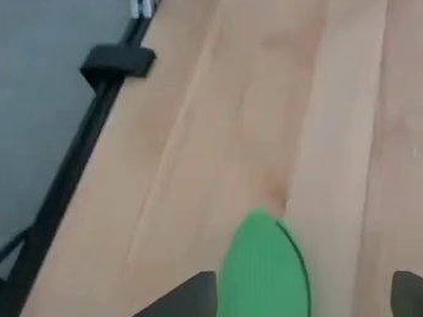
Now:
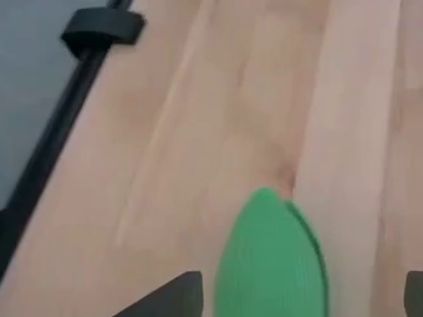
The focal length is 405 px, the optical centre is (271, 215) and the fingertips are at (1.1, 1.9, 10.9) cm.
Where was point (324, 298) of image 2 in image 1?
[307, 303]
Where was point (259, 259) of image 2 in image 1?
[252, 271]
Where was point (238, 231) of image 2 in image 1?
[235, 247]
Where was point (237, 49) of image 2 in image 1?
[237, 81]
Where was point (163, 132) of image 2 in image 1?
[172, 155]
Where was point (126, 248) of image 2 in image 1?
[139, 260]
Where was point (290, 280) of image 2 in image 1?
[278, 289]
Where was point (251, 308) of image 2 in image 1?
[245, 312]
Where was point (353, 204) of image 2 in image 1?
[337, 221]
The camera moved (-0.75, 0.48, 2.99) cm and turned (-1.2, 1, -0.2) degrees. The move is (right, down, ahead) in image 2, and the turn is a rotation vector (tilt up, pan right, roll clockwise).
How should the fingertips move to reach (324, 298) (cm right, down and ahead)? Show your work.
Match in image 1: (307, 303)
Lens distortion: small
Without the rotation = (307, 303) rotated by (1.2, -1, 0.2) degrees = (299, 294)
Disparity in x = 299 - 324 = -25 px
Pixels from centre = 299 - 271 = 28 px
Depth = (focal length * move right - pixels from centre * move ahead) / disparity = (405 * (-0.75) - 28 * 2.99) / (-25) = (-303.75 - 83.72) / (-25) = -387.47 / (-25) = 15.5 cm
Right of the camera = (x - centre x) * depth / focal length = (324 - 271) * 15.5 / 405 = 2.0 cm
Down from the camera = (y - centre y) * depth / focal length = (298 - 215) * 15.5 / 405 = 3.2 cm
From the fingertips = (right, down, depth) - fingertips = (2.0, 3.2, 15.5) - (1.1, 1.9, 10.9) = (0.9, 1.3, 4.6) cm
If I closed now, would that point be between the fingertips? no
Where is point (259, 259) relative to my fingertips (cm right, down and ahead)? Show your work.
Match in image 1: (252, 271)
Lens distortion: small
Without the rotation = (252, 271) rotated by (1.2, -1, 0.2) degrees = (245, 262)
Disparity in x = 245 - 259 = -14 px
Pixels from centre = 245 - 271 = -26 px
Depth = (focal length * move right - pixels from centre * move ahead) / disparity = (405 * (-0.75) - (-26) * 2.99) / (-14) = (-303.75 - (-77.74)) / (-14) = -226.01 / (-14) = 16.1 cm
Right of the camera = (x - centre x) * depth / focal length = (259 - 271) * 16.1 / 405 = -0.5 cm
Down from the camera = (y - centre y) * depth / focal length = (259 - 215) * 16.1 / 405 = 1.7 cm
From the fingertips = (right, down, depth) - fingertips = (-0.5, 1.7, 16.1) - (1.1, 1.9, 10.9) = (-1.6, -0.2, 5.2) cm
If I closed now, would that point be between the fingertips? no
